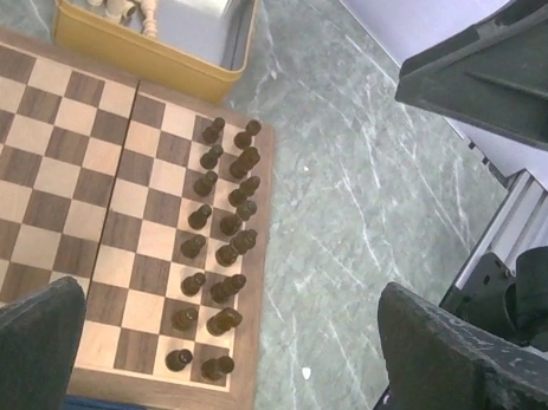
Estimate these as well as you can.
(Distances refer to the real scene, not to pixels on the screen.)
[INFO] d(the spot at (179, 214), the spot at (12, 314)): 33.3 cm
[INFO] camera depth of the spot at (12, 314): 10.6 cm
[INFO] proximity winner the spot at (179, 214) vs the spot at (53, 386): the spot at (53, 386)
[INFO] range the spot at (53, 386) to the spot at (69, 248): 27.8 cm
